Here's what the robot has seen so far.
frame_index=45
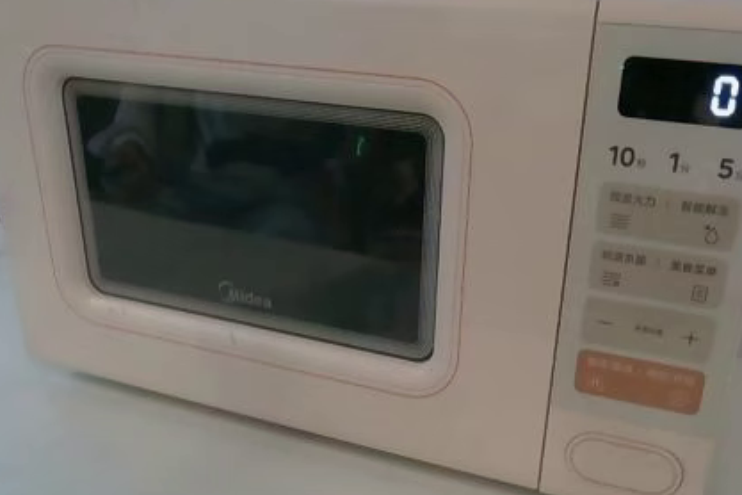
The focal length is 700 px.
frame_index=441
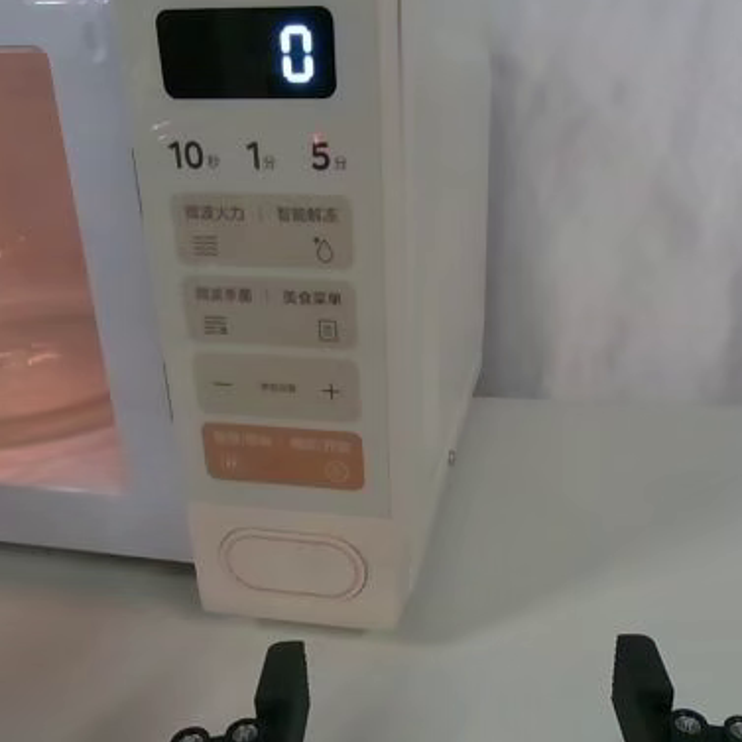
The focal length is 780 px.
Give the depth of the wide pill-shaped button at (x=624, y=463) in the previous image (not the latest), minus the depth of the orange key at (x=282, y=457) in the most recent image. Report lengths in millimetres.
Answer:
73 mm
